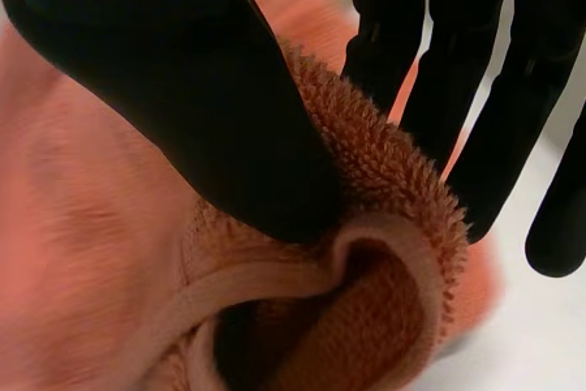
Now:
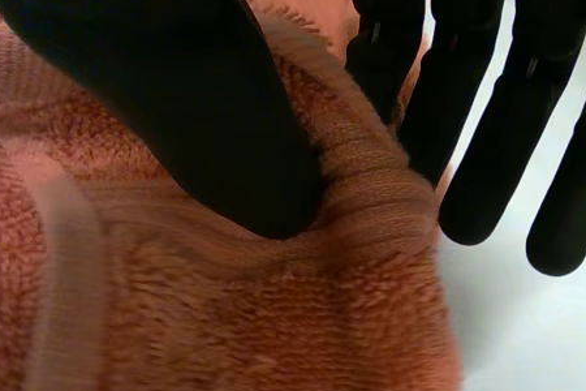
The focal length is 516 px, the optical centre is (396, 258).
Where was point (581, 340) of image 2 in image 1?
out of view
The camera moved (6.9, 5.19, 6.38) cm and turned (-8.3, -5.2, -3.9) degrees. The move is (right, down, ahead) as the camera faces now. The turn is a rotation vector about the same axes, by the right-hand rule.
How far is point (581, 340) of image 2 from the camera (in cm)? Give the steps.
In image 1: out of view, so can't triangulate
Estimated depth ≈ 21.2 cm
